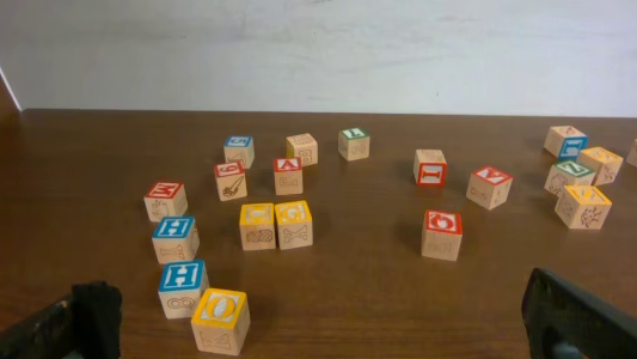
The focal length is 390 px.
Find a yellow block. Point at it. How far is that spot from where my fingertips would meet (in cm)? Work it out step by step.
Where the fingertips would meet: pixel (306, 299), depth ~ 9.5 cm
Yellow block: pixel (220, 305), depth ~ 26.7 cm
Forward = object depth - fingertip depth = 26.7 - 9.5 = 17.2 cm
Right of the fingertips ~ -6.1 cm
Down from the fingertips ~ 6.5 cm
Straight-line distance = sqrt(forward**2 + right**2 + down**2) = sqrt(17.2**2 + (-6.1)**2 + 6.5**2) = 19.4 cm
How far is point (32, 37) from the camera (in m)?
0.64
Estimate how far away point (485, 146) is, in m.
0.53
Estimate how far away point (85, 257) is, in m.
0.36
